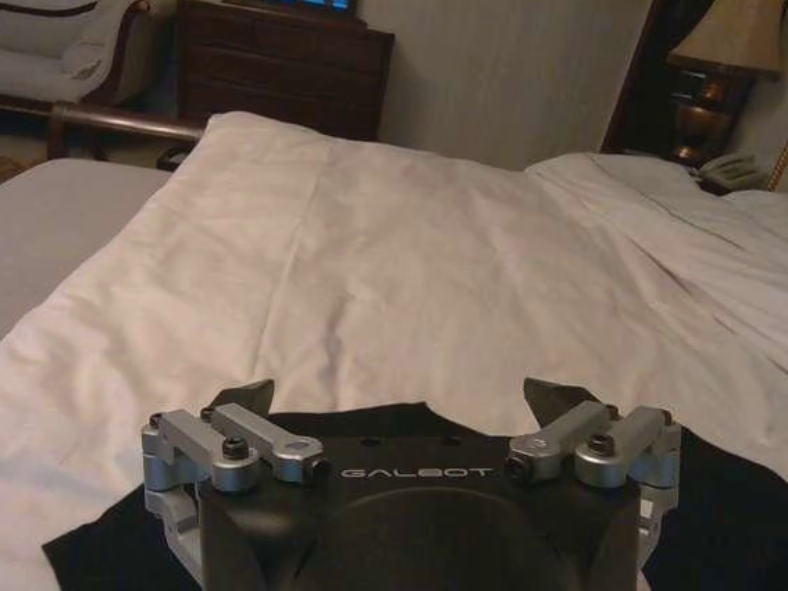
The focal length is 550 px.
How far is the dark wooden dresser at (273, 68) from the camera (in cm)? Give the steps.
True size ≈ 112.3 cm
Opposite edges: (180, 57), (385, 83)
Size in pixels = √((385 − 180)² + (83 − 57)²) = 207 px
Distance from the camera = focal length × true size / size in pixels = 550 × 112.3 / 207 = 298.4 cm
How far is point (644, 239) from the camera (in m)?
1.218
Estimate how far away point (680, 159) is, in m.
2.444
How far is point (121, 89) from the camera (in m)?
2.835
